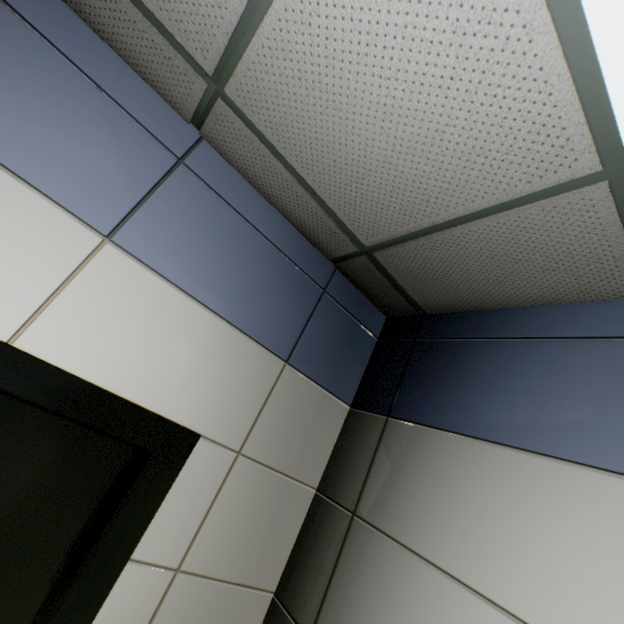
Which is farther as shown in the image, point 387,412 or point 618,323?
point 387,412

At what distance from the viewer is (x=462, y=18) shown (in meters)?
0.77

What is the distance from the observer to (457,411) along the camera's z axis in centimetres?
145

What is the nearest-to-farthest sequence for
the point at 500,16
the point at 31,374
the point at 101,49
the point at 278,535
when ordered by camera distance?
the point at 500,16 < the point at 31,374 < the point at 101,49 < the point at 278,535

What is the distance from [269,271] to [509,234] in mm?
1110

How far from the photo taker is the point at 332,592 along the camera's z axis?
1.37m

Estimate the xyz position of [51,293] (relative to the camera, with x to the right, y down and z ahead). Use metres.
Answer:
(-0.96, -0.07, 1.14)

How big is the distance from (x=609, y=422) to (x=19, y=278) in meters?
2.10

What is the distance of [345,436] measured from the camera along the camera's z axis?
184 centimetres

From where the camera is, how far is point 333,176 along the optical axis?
1.37m

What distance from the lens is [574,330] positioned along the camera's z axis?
1.31 meters

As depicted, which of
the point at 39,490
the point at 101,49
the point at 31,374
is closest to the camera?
the point at 31,374

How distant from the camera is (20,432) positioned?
1151 millimetres

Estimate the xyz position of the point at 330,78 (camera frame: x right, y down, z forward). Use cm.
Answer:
(6, -77, 103)

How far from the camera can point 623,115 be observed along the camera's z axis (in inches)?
31.3

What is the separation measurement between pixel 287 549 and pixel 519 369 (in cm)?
146

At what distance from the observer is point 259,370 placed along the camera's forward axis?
5.29ft

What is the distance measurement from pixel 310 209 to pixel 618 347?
4.60 feet

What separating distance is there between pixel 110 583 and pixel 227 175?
5.84 ft

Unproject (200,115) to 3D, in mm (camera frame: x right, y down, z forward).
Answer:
(-511, -899, 1428)

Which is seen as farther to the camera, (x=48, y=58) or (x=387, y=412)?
(x=387, y=412)

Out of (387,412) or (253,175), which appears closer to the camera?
(253,175)

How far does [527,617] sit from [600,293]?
1171 mm
